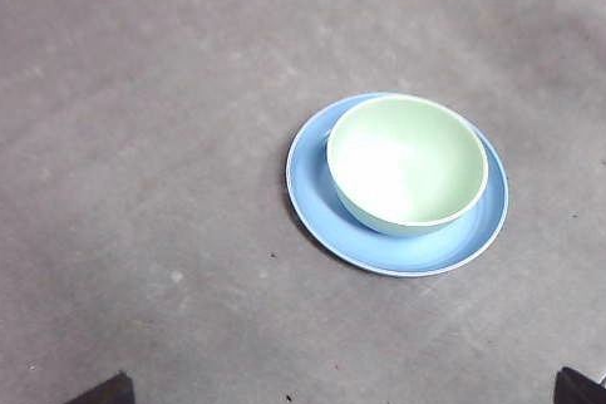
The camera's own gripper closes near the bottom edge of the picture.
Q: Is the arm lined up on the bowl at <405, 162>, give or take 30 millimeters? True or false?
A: false
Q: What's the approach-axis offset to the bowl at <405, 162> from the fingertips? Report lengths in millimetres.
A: 438 millimeters
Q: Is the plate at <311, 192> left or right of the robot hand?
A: left
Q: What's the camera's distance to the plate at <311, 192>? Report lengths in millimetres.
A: 508 millimeters
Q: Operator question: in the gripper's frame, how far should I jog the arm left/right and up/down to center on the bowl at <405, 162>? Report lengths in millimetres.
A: right 56 millimeters, down 41 millimeters
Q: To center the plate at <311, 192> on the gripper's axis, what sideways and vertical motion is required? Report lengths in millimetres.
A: left 33 millimeters, down 58 millimeters
